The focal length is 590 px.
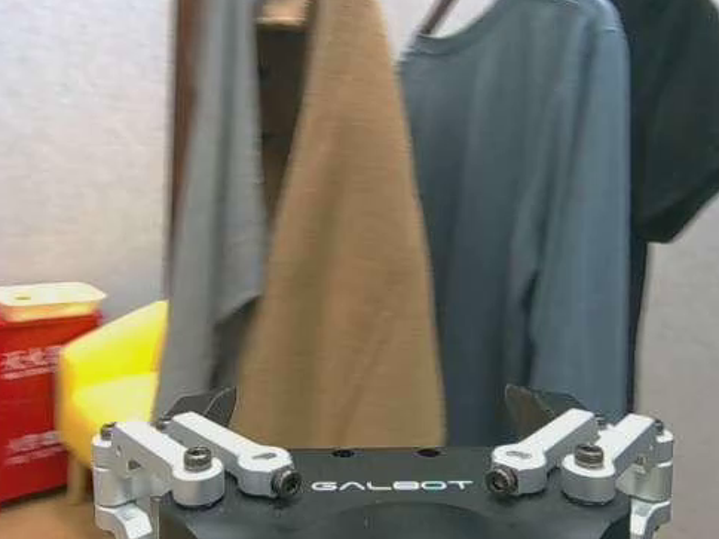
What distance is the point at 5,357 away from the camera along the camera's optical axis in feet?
5.36

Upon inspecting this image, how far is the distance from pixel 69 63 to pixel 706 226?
6.262 feet

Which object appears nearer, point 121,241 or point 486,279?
point 486,279

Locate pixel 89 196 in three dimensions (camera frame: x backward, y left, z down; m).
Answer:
(-1.931, 0.907, -0.245)

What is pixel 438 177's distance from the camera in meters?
0.58

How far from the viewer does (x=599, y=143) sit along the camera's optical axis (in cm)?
47.7

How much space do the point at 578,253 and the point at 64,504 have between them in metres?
1.82

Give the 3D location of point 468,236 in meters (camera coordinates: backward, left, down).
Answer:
(-0.567, -0.105, -0.032)

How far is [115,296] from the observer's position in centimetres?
202.2

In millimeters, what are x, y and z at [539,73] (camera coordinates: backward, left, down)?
(-511, -157, -171)

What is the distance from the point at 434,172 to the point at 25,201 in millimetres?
1659

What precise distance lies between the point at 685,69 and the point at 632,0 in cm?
8.3

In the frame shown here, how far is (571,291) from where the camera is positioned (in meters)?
0.49

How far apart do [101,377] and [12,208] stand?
615 millimetres

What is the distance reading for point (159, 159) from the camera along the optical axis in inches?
81.74

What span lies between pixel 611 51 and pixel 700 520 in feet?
4.94

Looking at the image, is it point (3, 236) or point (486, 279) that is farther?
point (3, 236)

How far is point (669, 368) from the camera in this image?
5.063 ft

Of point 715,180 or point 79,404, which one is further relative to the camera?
point 79,404

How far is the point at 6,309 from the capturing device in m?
1.64

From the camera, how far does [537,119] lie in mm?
514
